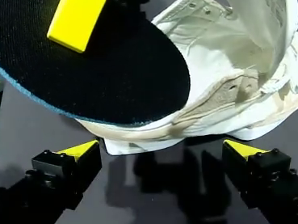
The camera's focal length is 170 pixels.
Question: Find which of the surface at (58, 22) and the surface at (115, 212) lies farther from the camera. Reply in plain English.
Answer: From the camera's viewpoint, the farther of the surface at (58, 22) and the surface at (115, 212) is the surface at (115, 212).

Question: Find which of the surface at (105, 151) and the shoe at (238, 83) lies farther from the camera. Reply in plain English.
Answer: From the camera's viewpoint, the farther of the surface at (105, 151) and the shoe at (238, 83) is the surface at (105, 151).

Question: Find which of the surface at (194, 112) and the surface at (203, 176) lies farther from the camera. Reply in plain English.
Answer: From the camera's viewpoint, the farther of the surface at (194, 112) and the surface at (203, 176) is the surface at (203, 176).

